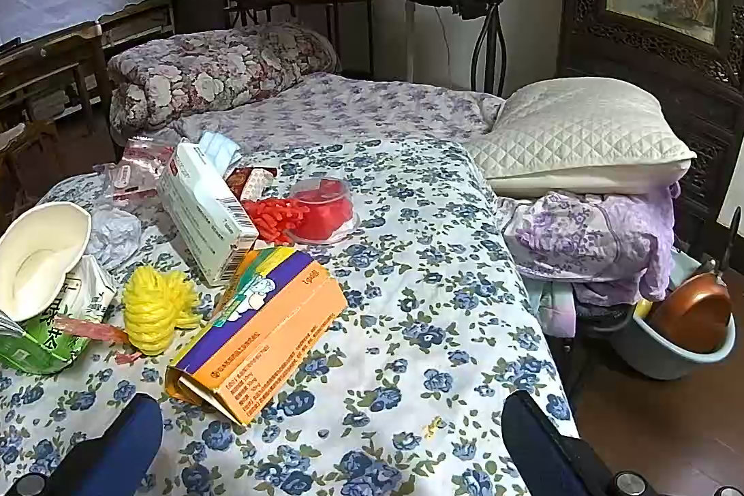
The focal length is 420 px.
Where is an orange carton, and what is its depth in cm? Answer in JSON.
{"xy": [281, 302], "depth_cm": 20.6}
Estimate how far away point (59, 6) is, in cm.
213.3
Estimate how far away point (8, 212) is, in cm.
119.7
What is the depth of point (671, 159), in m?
0.369
